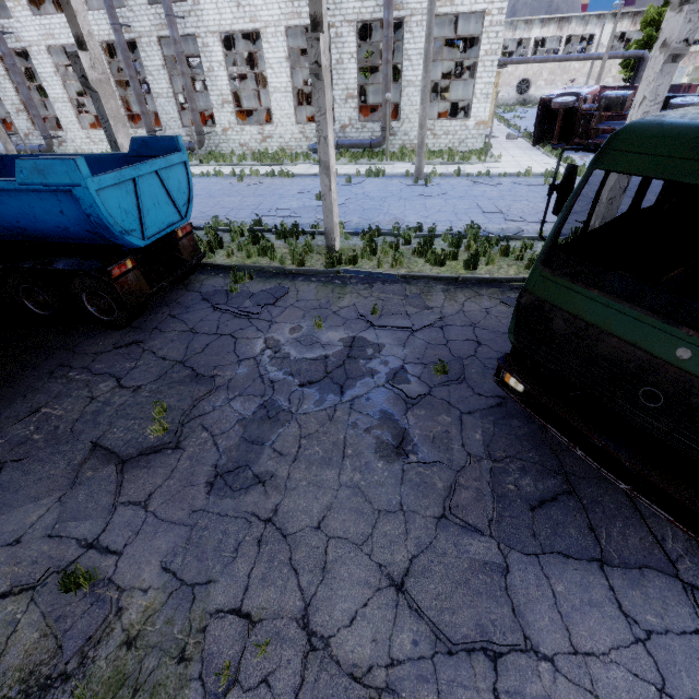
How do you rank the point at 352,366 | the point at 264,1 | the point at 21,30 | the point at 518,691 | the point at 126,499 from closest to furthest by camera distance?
the point at 518,691, the point at 126,499, the point at 352,366, the point at 264,1, the point at 21,30

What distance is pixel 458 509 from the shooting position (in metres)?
3.99

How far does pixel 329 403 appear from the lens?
18.2 feet

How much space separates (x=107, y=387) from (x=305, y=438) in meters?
3.76

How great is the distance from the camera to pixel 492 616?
10.6ft

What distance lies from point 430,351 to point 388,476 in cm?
277

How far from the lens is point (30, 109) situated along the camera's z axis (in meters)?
26.5

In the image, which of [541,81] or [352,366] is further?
[541,81]

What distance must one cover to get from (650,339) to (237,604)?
4.38 meters

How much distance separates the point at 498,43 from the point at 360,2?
27.4ft

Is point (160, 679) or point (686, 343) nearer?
point (686, 343)

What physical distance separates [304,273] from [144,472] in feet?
20.1

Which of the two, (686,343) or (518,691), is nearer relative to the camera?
(686,343)

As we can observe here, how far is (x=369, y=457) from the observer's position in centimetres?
472

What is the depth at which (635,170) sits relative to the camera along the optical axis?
282cm

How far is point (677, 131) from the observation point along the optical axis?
2643 millimetres

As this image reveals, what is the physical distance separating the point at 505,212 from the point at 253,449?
12.3 meters

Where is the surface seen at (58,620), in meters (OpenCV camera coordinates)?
(-2.77, 2.59, 3.33)

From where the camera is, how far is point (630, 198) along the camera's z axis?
537 inches

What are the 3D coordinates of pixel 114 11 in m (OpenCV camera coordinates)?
(-14.84, -21.31, 22.03)

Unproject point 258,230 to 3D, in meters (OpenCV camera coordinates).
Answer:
(-3.16, -4.11, 12.12)

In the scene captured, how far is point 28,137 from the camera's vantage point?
29156mm

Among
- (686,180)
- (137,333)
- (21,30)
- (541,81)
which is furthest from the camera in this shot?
(541,81)
